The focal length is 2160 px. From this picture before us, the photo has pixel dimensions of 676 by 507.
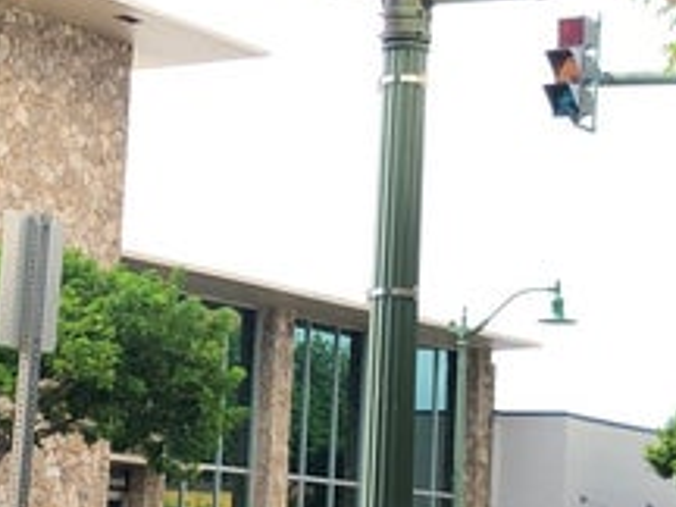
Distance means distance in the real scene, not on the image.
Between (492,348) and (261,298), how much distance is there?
1068 cm

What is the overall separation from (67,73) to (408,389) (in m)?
31.9

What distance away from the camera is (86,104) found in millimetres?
38704

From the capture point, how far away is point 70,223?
38059 millimetres

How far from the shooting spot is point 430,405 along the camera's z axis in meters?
53.6

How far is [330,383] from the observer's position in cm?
4928

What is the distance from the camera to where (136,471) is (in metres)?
42.4

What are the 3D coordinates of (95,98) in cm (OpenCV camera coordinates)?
(-439, -280, 3893)

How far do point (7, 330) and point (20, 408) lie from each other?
1.46 feet

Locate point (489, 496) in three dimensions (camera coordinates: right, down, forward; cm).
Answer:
(386, 620, 5573)

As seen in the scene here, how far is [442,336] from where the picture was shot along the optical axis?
53191mm

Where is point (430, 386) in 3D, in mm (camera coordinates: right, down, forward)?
(2252, 3263, 53375)

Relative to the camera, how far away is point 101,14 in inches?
1487

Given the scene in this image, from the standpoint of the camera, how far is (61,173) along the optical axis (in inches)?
1498

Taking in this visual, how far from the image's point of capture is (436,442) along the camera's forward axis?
5359 cm

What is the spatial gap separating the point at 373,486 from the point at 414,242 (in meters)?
0.83

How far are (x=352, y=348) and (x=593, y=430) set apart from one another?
38.6 feet

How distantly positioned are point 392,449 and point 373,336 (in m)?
0.39
